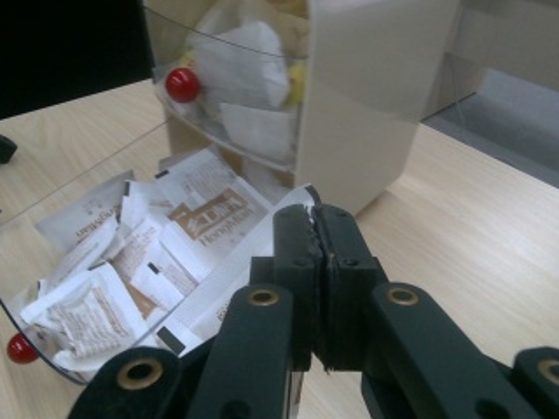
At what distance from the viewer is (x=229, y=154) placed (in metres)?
0.275

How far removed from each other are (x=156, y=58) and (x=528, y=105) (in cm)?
204.2

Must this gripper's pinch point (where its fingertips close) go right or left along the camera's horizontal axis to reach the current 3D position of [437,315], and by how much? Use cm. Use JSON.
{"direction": "right", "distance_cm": 2.0}

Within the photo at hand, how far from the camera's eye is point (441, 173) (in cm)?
37.6

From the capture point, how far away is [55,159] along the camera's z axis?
1.195 feet

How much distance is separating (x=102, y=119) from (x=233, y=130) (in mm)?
285

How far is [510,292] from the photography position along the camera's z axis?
0.278 metres

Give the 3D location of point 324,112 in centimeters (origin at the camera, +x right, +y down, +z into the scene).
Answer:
(2.2, -4.7, 18.6)

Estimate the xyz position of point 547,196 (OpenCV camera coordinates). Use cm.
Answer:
(25.4, -1.3, 36.1)

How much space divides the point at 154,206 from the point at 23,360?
0.109m

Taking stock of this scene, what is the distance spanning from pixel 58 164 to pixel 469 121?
68.47 inches

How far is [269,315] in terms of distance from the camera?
6.5 cm

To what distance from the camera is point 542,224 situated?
0.333 metres

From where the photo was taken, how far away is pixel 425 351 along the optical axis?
0.185 ft

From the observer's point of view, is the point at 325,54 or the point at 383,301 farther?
the point at 325,54

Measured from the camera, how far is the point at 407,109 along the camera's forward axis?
0.269 meters

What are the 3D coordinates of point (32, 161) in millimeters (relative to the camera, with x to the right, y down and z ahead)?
(-239, -47, 361)

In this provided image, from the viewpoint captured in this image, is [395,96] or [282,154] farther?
[395,96]

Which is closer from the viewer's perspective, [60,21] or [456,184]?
[456,184]

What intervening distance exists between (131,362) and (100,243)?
0.631ft

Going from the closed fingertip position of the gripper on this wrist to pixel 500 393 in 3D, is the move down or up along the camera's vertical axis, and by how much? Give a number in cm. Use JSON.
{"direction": "down", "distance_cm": 1.7}

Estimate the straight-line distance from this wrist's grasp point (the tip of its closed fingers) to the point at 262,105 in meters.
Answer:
0.089

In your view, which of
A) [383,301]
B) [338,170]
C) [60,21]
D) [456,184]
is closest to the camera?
[383,301]

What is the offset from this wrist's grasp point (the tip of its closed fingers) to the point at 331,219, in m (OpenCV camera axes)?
(0.006, -0.004, -0.014)

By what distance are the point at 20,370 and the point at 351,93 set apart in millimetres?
246

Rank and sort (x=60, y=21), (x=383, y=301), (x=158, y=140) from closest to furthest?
(x=383, y=301) → (x=158, y=140) → (x=60, y=21)

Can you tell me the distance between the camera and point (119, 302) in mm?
204
